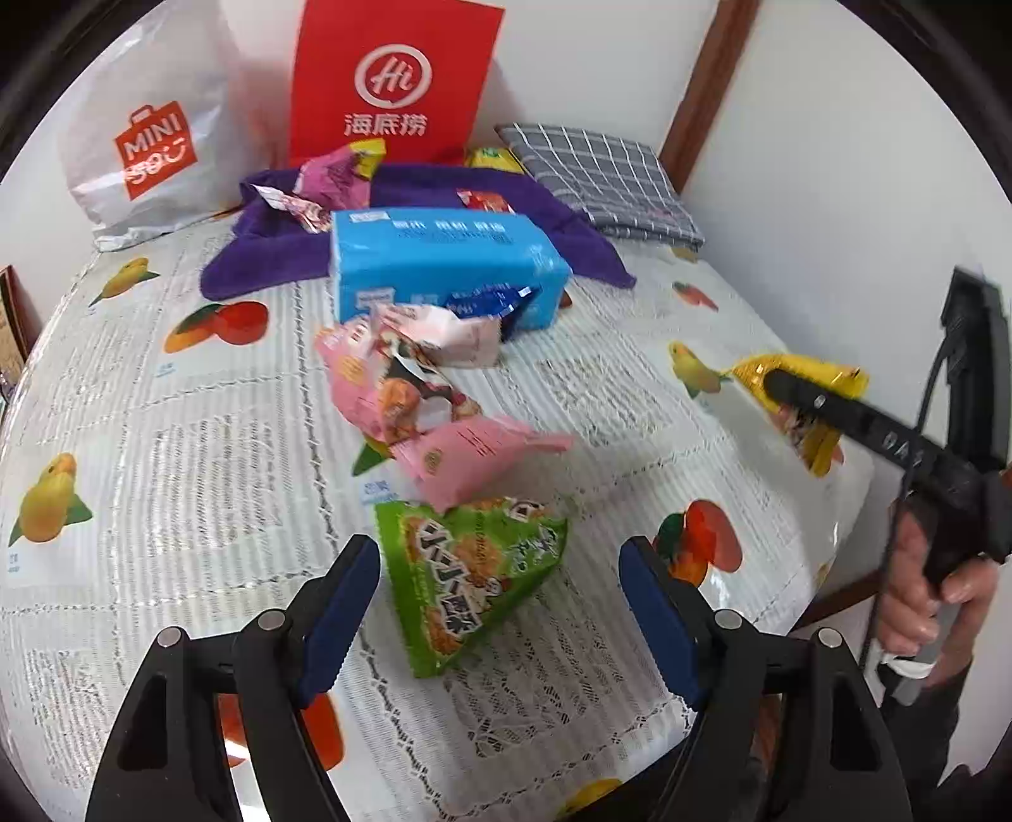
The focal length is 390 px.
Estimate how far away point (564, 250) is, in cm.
32.7
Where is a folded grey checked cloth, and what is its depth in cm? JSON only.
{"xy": [601, 177], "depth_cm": 49.1}
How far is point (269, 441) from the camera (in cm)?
17.4
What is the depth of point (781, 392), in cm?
17.3
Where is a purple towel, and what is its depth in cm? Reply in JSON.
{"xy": [412, 190], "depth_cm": 38.9}
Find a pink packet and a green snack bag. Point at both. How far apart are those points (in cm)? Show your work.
Pink packet: pixel (475, 456), depth ≈ 15.4 cm
Green snack bag: pixel (468, 576), depth ≈ 12.7 cm
Gap in the image plane ≈ 4.0 cm
Depth gap = 15.4 − 12.7 = 2.7 cm
Straight-line distance = √(gap in the image plane² + depth gap²) = √(4.0² + 2.7²) = 4.8 cm
